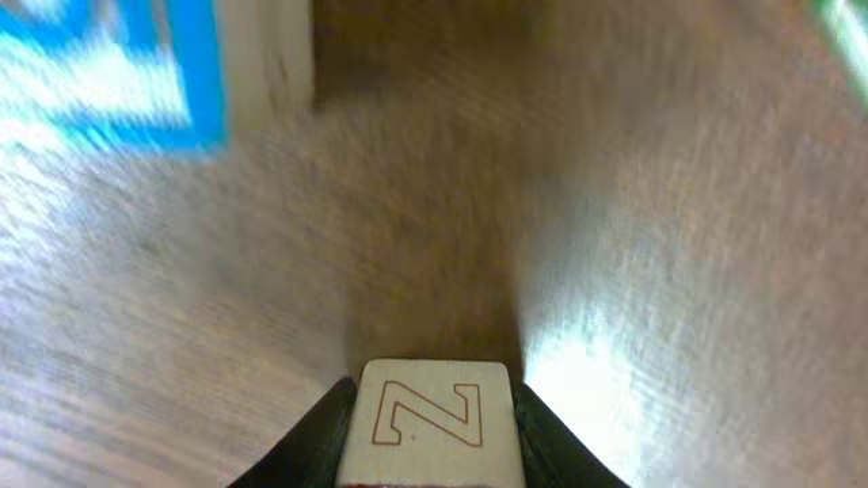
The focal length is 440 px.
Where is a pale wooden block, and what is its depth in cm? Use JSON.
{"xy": [431, 438], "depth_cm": 7.4}
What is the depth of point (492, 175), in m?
0.076
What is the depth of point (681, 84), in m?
0.069
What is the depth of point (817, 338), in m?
0.087
